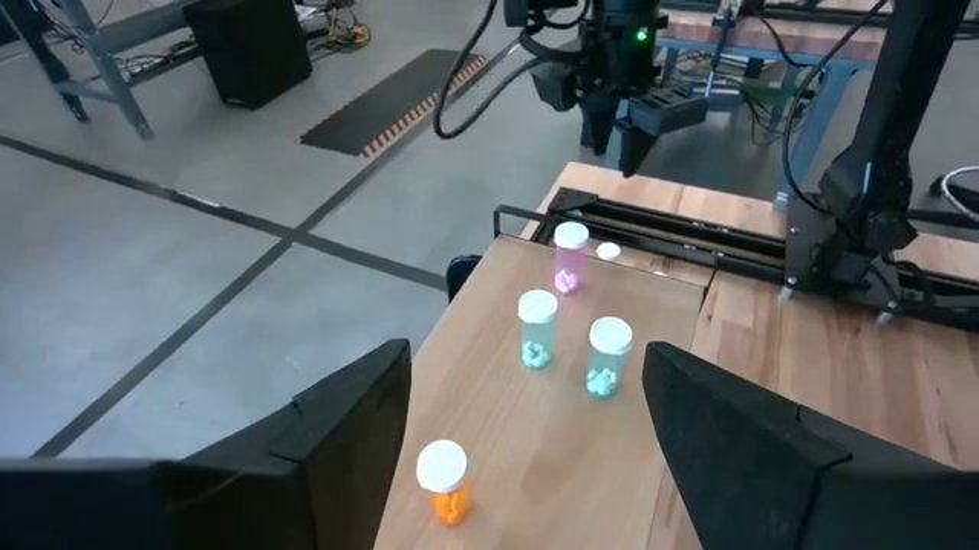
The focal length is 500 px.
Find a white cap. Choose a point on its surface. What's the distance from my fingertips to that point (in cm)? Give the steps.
Where the fingertips would meet: pixel (538, 365), depth ≈ 11.0 cm
White cap: pixel (444, 463), depth ≈ 26.1 cm
Forward = object depth − fingertip depth = 26.1 − 11.0 = 15.1 cm
Right of the fingertips ≈ -3.6 cm
Down from the fingertips ≈ 7.9 cm
Total distance = √(forward² + right² + down²) = √(15.1² + (-3.6)² + 7.9²) = 17.4 cm
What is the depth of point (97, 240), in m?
2.048
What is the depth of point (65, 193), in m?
2.309
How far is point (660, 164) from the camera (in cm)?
221.3
